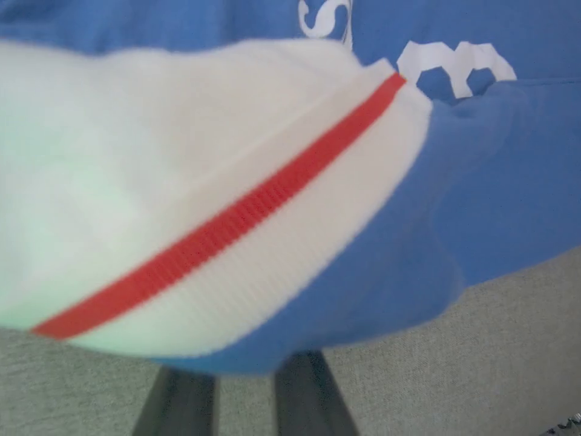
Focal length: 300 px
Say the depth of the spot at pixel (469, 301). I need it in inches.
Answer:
6.5 inches
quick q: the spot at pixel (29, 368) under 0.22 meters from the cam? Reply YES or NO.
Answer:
YES
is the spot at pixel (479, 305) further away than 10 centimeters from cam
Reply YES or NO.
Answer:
YES
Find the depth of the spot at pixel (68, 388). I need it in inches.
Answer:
3.8 inches
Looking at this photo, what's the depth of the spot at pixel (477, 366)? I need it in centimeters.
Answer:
16.8 centimeters
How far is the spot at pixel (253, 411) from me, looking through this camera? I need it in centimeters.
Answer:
12.5 centimeters
